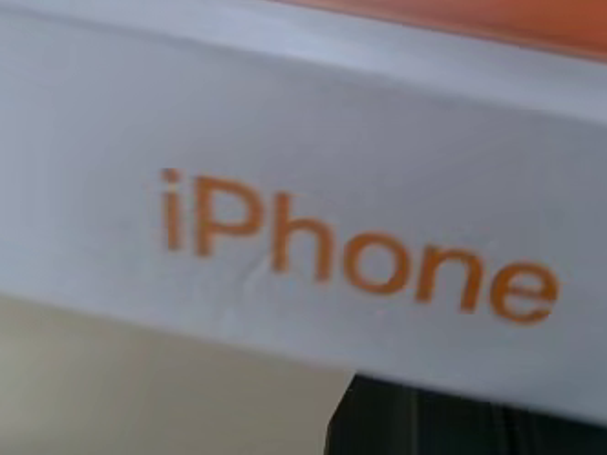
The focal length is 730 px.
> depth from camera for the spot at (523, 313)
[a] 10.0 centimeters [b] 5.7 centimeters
b
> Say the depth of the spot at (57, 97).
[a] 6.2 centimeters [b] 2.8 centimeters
a
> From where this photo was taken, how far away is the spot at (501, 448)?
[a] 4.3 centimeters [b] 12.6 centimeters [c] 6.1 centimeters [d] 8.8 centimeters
c
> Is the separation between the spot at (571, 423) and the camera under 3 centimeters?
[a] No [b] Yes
a
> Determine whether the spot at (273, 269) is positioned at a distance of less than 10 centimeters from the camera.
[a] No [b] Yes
b
